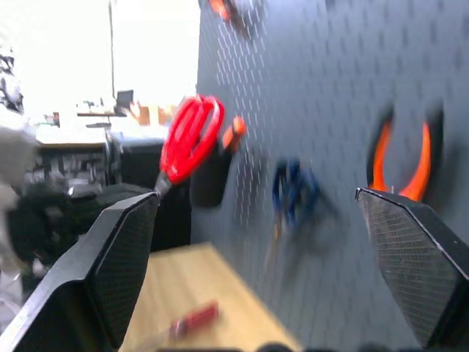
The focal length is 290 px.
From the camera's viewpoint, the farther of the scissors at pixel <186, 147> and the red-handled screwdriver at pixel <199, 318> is the red-handled screwdriver.
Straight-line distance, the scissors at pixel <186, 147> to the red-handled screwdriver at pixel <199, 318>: 31.2 centimetres.
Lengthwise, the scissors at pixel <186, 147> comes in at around 8.9 centimetres.
